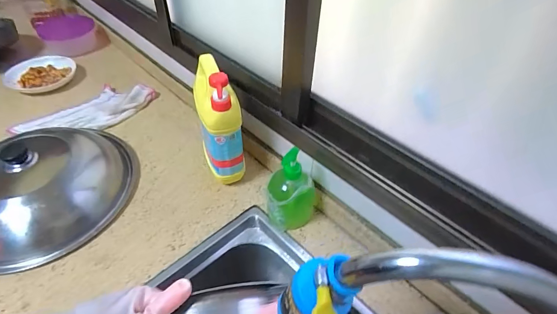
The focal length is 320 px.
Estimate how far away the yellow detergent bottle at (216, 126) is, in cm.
61.0
